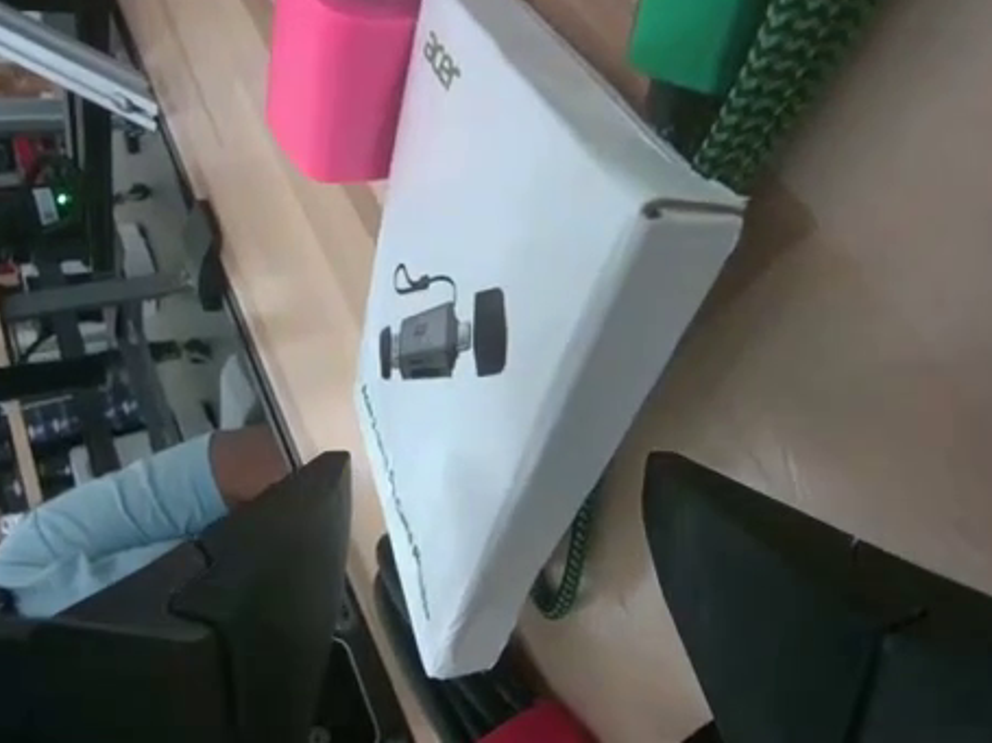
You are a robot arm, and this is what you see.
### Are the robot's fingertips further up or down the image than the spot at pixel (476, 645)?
Up.

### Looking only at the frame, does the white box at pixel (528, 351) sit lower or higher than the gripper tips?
Higher.

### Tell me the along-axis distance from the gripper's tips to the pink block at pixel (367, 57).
0.055 m.

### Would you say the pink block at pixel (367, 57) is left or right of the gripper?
Left.

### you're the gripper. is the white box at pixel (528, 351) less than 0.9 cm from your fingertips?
No.

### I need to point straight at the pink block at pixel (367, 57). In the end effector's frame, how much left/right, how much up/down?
Left 0.023 m / up 0.062 m.

